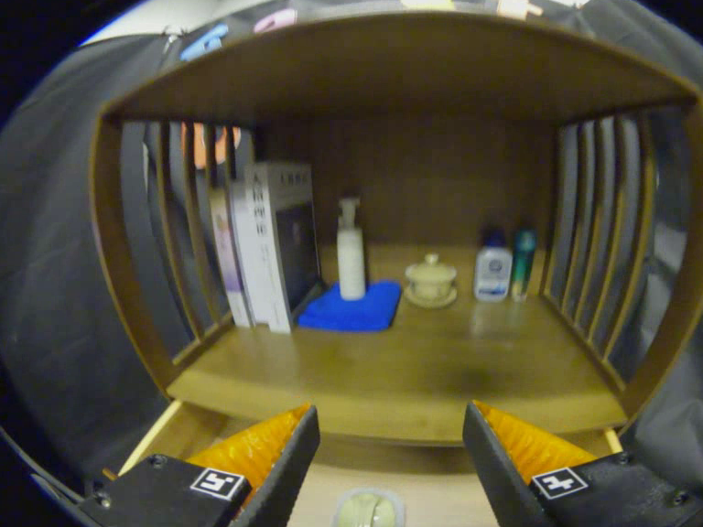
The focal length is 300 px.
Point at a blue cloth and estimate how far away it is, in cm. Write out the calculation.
Pixel: (365, 314)
Edge pixels: (307, 306), (396, 306)
Apparent size = 396 − 307 = 89 px
Physical size ≈ 13.9 cm
Depth = focal length × physical size / apparent size = 300 × 13.9 / 89 = 46.9 cm
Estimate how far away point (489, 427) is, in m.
0.12
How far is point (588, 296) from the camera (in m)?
0.36
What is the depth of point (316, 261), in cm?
52.7
